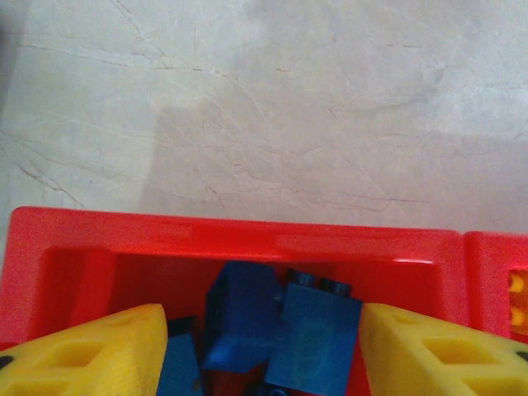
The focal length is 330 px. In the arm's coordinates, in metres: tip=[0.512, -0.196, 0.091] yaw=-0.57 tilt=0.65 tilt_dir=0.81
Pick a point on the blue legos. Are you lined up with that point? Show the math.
Blue legos: pixel (280, 326)
Going straight down, the gripper lands at: (252, 310)
Gap right in the picture ≈ 0.010 m
Gap up in the picture ≈ -0.007 m
Picture right, in the arm's axes = (cos(yaw), sin(yaw)) = (cos(-0.57), sin(-0.57)) = (0.842, -0.540)
Picture up, in the arm's axes = (-sin(yaw), cos(yaw)) = (0.540, 0.842)
Move = gap right * picture right + gap up * picture up = 0.010 * (0.842, -0.540) + (-0.007) * (0.540, 0.842) = (0.005, -0.011) m
Target = tip + move = (0.512, -0.196) + (0.005, -0.011) = (0.517, -0.207) m
Distance to move = sqrt(0.005^2 + (-0.011)^2) = 0.012 m
Lined up (within 0.02 m)? 0.012 < 0.02, so yes
